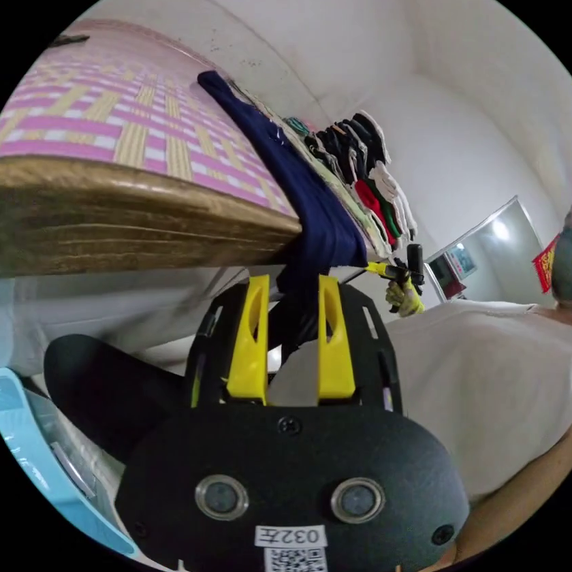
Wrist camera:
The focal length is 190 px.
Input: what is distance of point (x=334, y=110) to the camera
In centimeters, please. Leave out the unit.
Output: 188
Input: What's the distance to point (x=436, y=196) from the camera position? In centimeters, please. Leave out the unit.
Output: 164
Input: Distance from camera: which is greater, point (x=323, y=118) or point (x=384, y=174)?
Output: point (x=323, y=118)
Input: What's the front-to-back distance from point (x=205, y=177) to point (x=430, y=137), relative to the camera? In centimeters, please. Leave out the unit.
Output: 137
